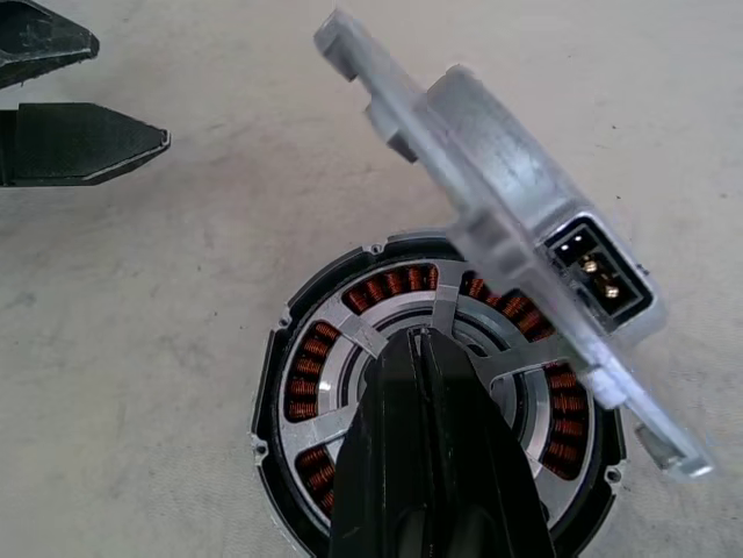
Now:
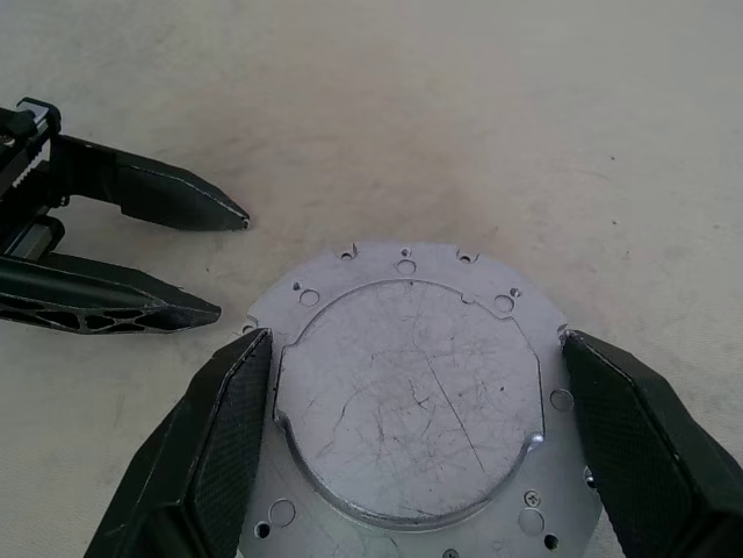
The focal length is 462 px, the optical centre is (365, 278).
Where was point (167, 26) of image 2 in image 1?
out of view
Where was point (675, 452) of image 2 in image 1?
on the gripper
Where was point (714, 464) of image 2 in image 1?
on the gripper
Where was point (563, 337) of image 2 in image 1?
on the gripper
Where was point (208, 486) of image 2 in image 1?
on the gripper
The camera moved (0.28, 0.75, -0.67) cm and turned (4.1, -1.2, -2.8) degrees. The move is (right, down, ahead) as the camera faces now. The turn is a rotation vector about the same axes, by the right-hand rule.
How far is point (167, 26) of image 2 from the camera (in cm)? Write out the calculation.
Match in image 1: out of view, so can't triangulate
Depth by eye ≈ 31.6 cm
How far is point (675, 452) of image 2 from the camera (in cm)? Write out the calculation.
Match in image 1: it moves with the camera, so can't triangulate
Depth by eye ≈ 6.5 cm
